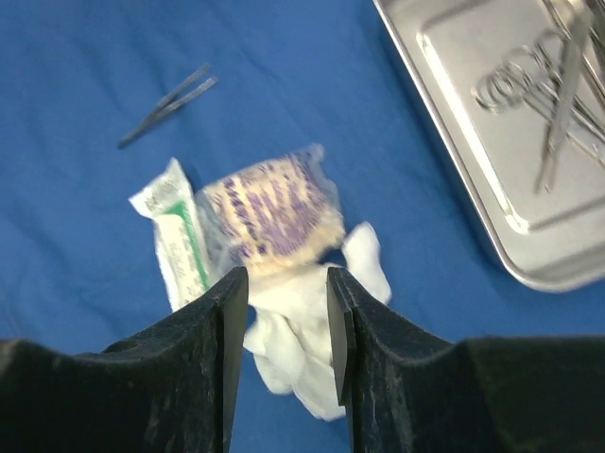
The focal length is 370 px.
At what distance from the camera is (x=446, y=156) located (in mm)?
237

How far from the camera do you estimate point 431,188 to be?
0.264m

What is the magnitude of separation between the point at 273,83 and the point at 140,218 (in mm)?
150

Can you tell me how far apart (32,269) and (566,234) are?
408mm

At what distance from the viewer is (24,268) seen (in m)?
0.304

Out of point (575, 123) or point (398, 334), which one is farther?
point (575, 123)

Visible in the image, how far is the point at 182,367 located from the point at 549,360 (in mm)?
55

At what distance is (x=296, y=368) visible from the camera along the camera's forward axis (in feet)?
0.753

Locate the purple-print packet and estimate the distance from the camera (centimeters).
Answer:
(268,212), 24.1 centimeters

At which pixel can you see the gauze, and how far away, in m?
[293,330], 0.231 m

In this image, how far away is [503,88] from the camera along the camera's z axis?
0.267 meters

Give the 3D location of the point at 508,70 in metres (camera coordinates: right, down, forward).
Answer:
(0.149, -0.115, 0.268)

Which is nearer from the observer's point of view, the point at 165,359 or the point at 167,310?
the point at 165,359

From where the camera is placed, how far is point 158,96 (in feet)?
0.995

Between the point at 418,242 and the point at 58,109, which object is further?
the point at 58,109

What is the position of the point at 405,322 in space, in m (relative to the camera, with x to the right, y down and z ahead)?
(0.024, 0.023, 0.090)

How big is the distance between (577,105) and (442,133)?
0.373 feet

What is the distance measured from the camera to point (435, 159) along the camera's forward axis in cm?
26.6

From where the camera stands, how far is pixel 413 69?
0.766 feet
